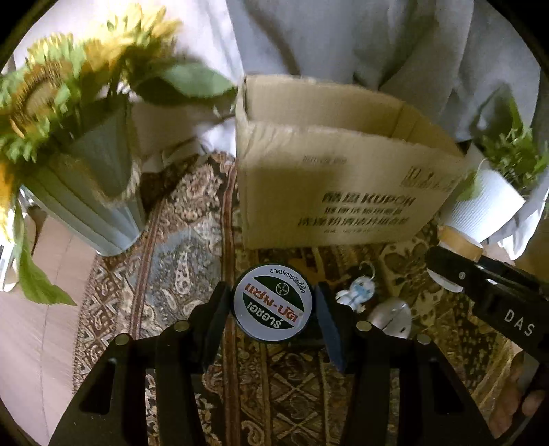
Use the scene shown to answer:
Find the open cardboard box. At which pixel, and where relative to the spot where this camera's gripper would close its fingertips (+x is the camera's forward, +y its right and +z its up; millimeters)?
(329,192), offset (34, 47, 67)

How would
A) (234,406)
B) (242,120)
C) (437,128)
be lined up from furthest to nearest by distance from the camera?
(437,128), (234,406), (242,120)

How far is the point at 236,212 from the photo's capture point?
0.266m

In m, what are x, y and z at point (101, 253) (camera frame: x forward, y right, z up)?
(0.206, -0.223, -0.027)

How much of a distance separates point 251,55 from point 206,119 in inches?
4.96

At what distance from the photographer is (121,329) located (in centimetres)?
16.4

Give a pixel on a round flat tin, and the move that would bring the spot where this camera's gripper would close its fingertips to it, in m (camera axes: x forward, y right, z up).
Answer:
(273, 302), offset (-0.022, 0.001, -0.003)

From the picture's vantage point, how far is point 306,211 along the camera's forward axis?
0.183 m

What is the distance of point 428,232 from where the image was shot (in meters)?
0.273

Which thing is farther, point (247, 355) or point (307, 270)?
point (307, 270)

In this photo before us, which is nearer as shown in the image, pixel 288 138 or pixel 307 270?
pixel 288 138

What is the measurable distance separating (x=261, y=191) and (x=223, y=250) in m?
0.103

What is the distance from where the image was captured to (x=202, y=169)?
0.310m

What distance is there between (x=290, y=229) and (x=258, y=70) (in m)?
0.258

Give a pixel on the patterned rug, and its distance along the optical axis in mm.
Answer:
[178, 261], 221 mm

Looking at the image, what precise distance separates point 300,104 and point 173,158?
21.5 centimetres

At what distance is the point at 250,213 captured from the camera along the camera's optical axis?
18.1cm

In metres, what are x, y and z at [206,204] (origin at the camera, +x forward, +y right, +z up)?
(0.270, -0.088, 0.038)

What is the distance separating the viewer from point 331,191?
0.539 ft

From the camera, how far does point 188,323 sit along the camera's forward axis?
7.5cm
